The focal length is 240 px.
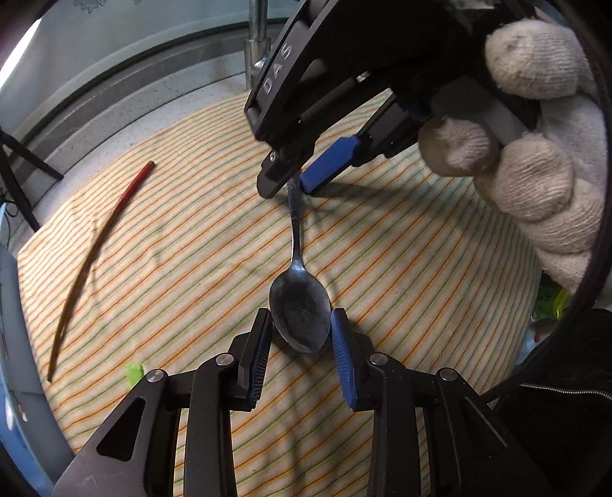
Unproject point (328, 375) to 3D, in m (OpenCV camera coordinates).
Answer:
(0.014, 0.065, 0.114)

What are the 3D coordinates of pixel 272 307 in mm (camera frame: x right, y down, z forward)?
(-15, 28, 121)

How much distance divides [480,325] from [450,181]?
0.441ft

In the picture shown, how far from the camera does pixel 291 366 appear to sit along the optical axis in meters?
0.116

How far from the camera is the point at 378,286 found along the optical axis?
137 millimetres

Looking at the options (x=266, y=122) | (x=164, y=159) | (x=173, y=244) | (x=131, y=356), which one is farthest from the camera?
(x=164, y=159)

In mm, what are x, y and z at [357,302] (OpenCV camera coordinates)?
(32, 28, 132)

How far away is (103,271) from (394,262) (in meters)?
0.208

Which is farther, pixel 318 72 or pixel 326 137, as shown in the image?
pixel 326 137

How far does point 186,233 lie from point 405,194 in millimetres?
166

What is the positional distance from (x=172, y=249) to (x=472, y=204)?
0.253m

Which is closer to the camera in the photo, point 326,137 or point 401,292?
point 401,292

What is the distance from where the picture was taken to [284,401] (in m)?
0.107

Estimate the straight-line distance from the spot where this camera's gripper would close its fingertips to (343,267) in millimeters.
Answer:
39

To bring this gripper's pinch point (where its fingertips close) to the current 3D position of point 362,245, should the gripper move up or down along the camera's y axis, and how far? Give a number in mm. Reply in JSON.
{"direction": "up", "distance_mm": 41}

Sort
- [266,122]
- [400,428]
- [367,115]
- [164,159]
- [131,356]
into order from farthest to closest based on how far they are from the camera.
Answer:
[367,115] → [164,159] → [131,356] → [266,122] → [400,428]

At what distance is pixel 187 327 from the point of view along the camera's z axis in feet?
0.399

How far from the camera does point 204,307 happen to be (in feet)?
0.420

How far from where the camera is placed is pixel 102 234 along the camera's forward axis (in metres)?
0.140

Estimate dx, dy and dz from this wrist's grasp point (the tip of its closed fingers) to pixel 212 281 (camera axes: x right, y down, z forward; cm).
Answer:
(-5.4, -1.9, 0.5)

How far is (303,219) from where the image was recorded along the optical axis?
0.511 feet

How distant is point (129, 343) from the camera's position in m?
0.112

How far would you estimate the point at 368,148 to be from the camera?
13.5 cm

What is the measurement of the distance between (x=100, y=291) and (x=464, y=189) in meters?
0.322

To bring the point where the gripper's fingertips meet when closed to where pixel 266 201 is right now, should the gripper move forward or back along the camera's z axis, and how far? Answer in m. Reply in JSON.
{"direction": "forward", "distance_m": 0.029}

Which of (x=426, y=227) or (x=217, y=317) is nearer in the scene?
(x=217, y=317)

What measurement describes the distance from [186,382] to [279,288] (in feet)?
0.233
